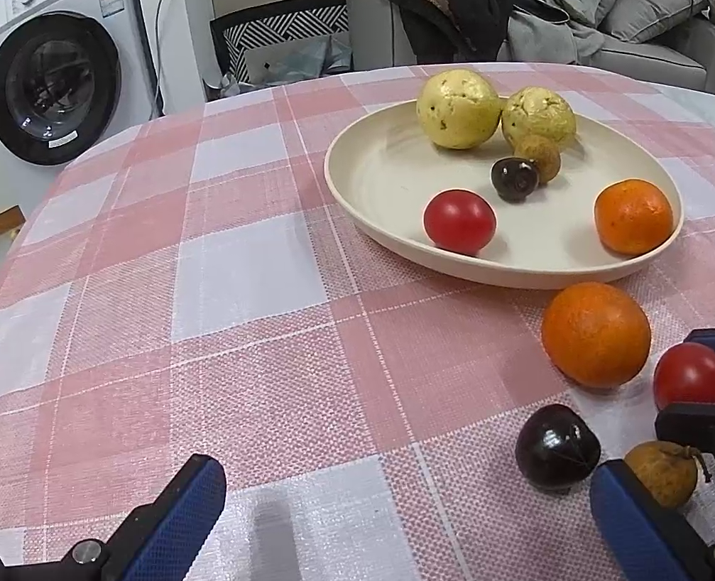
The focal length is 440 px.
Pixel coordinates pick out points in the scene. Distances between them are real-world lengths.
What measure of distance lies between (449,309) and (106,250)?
20.8 cm

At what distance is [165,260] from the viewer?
22.4cm

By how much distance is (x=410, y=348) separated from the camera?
16.5cm

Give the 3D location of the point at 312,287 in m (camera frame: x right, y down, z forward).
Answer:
(-0.020, -0.002, 0.195)

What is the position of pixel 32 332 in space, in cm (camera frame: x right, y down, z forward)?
(-18.7, 1.8, 19.8)

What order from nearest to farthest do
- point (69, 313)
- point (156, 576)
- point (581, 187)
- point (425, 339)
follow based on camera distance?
point (156, 576), point (425, 339), point (69, 313), point (581, 187)

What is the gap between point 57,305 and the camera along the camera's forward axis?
0.692ft

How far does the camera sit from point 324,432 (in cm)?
14.2

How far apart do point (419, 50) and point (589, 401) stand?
1.01 metres

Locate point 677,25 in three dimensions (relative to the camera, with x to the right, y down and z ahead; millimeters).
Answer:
(1223, -1126, 1160)

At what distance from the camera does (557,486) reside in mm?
108

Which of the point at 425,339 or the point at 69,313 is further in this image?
the point at 69,313

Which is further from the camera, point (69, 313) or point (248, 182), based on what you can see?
point (248, 182)

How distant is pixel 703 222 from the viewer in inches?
8.30

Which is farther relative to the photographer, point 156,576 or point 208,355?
point 208,355

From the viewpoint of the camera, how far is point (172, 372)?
167mm

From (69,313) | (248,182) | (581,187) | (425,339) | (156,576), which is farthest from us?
(248,182)

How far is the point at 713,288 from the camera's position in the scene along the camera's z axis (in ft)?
0.56

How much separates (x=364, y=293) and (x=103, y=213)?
0.720 ft

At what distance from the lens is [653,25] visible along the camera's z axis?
112.4 cm

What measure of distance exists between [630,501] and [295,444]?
10.5 cm

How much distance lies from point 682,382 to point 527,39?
1.18 meters

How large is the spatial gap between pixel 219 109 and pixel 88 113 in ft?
3.19
